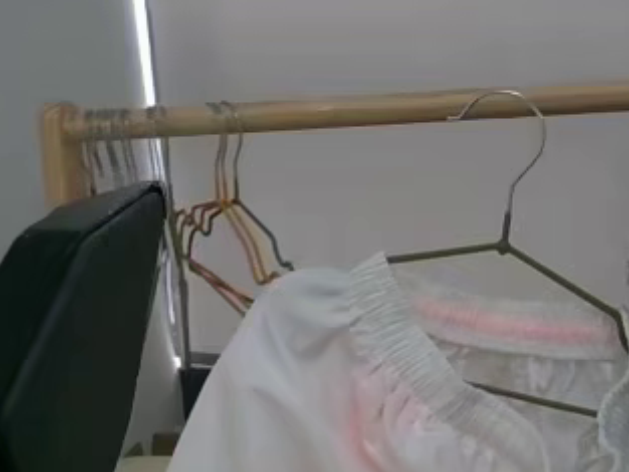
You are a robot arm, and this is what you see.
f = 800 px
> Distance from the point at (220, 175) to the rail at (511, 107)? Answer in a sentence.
A string stretched from the rail at (511, 107) to the point at (220, 175) would measure 27.0 centimetres.
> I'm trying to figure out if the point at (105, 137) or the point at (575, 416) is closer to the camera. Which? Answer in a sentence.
Of the point at (105, 137) and the point at (575, 416), the shallower in depth is the point at (575, 416).
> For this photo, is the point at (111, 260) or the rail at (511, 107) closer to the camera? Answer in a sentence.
Out of the point at (111, 260) and the rail at (511, 107), closest to the camera is the point at (111, 260).
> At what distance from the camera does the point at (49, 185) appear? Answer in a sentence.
The camera's distance to the point at (49, 185) comes out to 75.4 centimetres.
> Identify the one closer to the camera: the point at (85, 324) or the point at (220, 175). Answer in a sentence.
When the point at (85, 324) and the point at (220, 175) are compared by distance to the camera, the closer is the point at (85, 324).
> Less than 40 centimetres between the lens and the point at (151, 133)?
no
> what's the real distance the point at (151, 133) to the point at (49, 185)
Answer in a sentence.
From the point at (151, 133) to the point at (49, 185) it is 11.1 centimetres.
